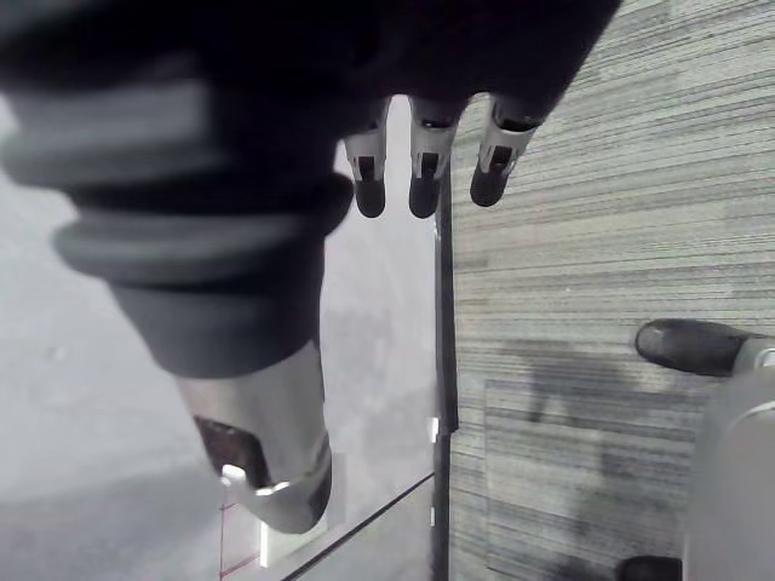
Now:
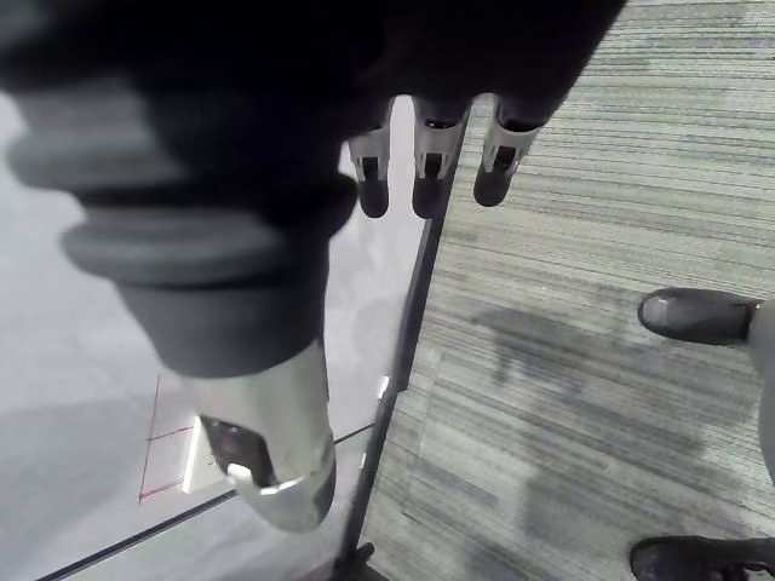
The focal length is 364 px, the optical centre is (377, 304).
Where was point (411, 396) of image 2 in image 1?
[464, 434]
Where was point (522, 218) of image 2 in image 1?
[526, 233]
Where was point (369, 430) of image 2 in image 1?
[431, 480]
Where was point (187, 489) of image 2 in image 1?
[265, 563]
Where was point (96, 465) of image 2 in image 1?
[173, 543]
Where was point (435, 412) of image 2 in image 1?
[494, 444]
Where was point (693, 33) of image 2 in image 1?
[630, 38]
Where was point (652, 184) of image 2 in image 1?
[638, 170]
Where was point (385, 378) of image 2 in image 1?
[434, 420]
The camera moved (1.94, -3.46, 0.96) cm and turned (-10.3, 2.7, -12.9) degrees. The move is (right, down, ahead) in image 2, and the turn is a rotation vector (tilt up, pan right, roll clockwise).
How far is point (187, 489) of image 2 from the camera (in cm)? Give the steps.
Match in image 1: (265, 563)
Lens distortion: small
With the camera's turn undone = (265, 563) rotated by (10.3, -2.7, 12.9) degrees = (214, 449)
Disparity in y = 449 - 489 = -40 px
Pixels from centre = 449 - 304 = 145 px
Depth = (focal length · move down - pixels from centre · move ahead) / disparity = (364 · (-3.46) - 145 · 0.96) / (-40) = (-1259.44 - 139.2) / (-40) = -1398.64 / (-40) = 35.0 cm
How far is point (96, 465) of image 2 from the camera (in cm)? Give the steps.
Match in image 1: (173, 543)
Lens distortion: small
With the camera's turn undone = (173, 543) rotated by (10.3, -2.7, 12.9) degrees = (129, 416)
Disparity in y = 416 - 465 = -49 px
Pixels from centre = 416 - 304 = 112 px
Depth = (focal length · move down - pixels from centre · move ahead) / disparity = (364 · (-3.46) - 112 · 0.96) / (-49) = (-1259.44 - 107.52) / (-49) = -1366.96 / (-49) = 27.9 cm
